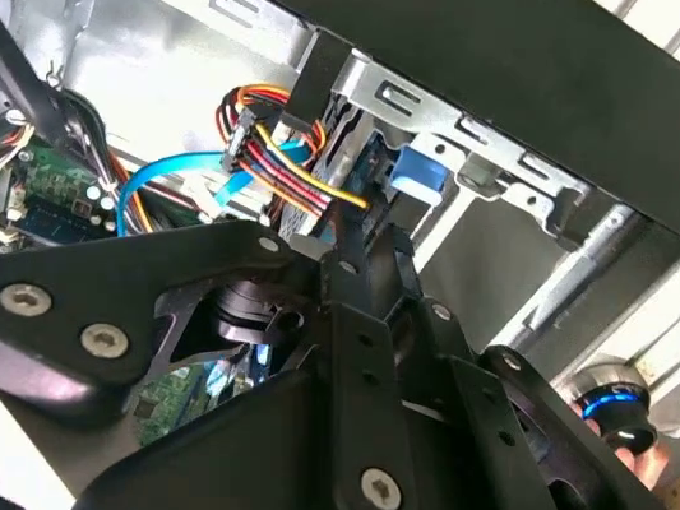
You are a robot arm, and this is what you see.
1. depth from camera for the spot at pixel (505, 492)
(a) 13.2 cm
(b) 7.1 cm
(b) 7.1 cm
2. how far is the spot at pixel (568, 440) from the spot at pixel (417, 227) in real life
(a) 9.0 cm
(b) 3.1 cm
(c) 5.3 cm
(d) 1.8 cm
(a) 9.0 cm
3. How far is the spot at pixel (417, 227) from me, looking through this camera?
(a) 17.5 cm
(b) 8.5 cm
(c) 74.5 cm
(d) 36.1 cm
(a) 17.5 cm
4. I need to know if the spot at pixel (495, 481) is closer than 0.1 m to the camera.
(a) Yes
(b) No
(a) Yes
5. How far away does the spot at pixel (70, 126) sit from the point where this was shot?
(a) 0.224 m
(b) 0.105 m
(a) 0.224 m
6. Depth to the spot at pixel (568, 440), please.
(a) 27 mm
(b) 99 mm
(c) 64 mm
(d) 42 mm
(b) 99 mm
